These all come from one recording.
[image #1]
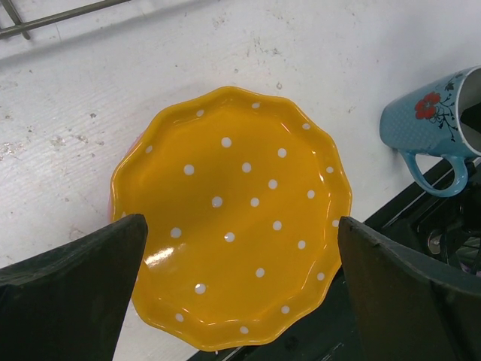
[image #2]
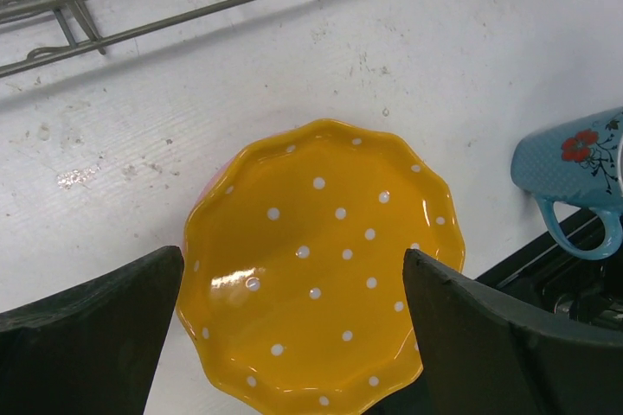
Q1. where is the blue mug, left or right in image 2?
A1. right

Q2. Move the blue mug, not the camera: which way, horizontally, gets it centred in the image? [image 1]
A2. left

